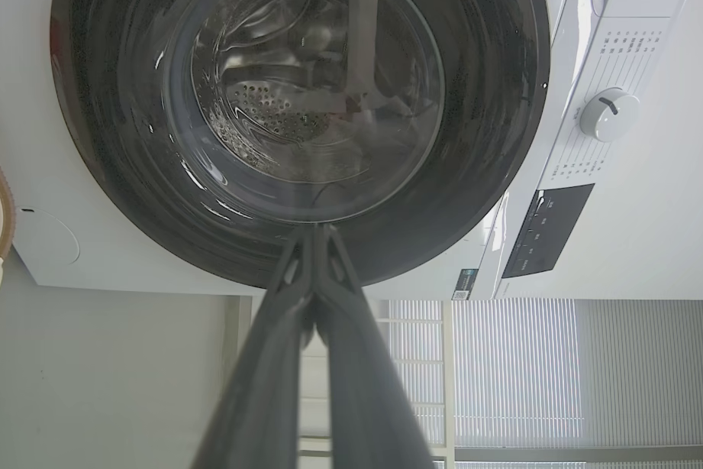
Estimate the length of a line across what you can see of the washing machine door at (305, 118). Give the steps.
Actual span: about 48.8 cm
Endpoints: (64, 118), (538, 118)
Apparent span = 538 - 64 = 474 px
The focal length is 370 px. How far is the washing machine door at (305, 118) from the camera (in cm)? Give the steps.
Depth = focal length * actual span / apparent span = 370 * 48.8 / 474 = 38.1 cm
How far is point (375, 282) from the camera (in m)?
0.503
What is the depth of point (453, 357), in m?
2.046
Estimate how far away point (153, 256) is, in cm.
54.9
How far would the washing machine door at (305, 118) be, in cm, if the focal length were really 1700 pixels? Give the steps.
Depth = focal length * actual span / apparent span = 1700 * 48.8 / 474 = 175.0 cm
